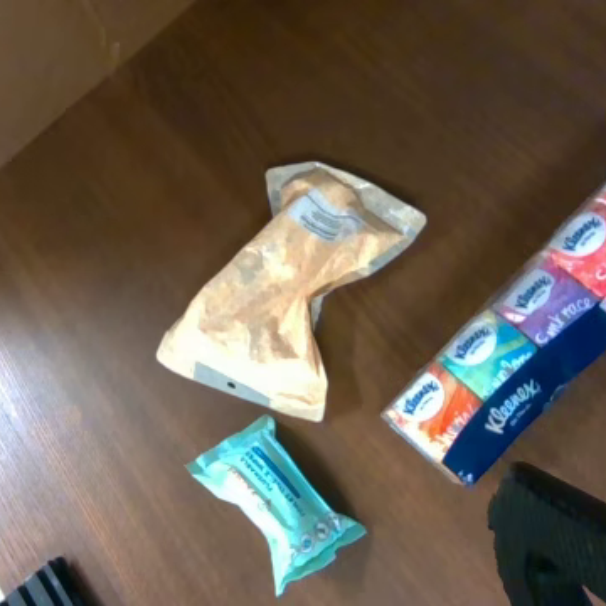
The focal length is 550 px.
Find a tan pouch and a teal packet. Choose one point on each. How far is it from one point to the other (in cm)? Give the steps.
Tan pouch: pixel (236, 345), depth: about 44.8 cm
Teal packet: pixel (244, 470), depth: about 40.8 cm
Difference in the image plane: about 9.0 cm
Depth difference = 44.8 - 40.8 = 4.0 cm
Total distance = sqrt(difference in the image plane^2 + depth difference^2) = sqrt(9.0^2 + 4.0^2) = 9.8 cm
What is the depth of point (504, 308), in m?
0.38
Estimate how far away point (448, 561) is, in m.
0.40
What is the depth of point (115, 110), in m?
0.56
